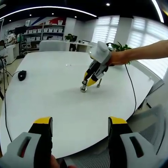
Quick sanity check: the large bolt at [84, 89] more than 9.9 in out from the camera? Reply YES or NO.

YES

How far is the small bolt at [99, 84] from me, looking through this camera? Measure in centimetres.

About 44.3 cm

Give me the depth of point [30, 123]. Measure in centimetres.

About 17.6 cm

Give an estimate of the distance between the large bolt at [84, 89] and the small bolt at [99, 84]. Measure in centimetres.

About 11.4 cm

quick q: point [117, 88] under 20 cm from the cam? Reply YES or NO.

NO

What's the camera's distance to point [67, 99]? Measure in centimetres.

About 31.3 cm

